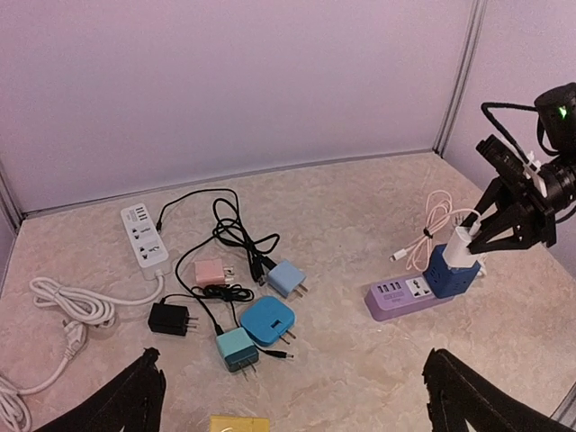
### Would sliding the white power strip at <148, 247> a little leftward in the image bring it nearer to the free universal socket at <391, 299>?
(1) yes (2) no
2

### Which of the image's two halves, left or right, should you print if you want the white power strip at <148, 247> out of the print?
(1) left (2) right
2

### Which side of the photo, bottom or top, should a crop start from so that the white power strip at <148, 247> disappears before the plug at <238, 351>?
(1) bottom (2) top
2

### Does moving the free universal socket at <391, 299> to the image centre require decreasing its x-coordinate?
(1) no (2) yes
2

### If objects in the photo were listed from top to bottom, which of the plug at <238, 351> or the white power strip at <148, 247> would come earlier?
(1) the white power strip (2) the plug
1

